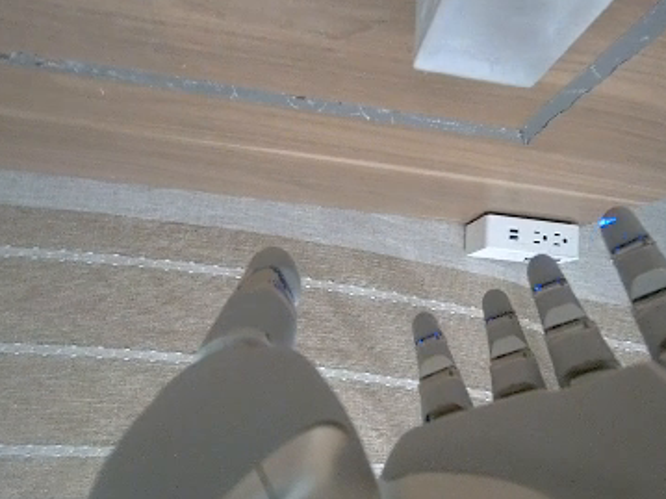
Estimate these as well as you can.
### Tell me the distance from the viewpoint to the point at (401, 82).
Roughly 27.4cm.

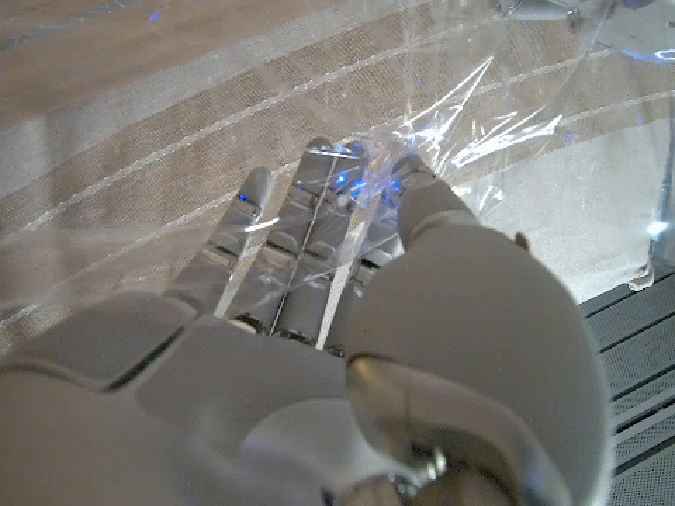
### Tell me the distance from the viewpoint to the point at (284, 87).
Roughly 54.0cm.

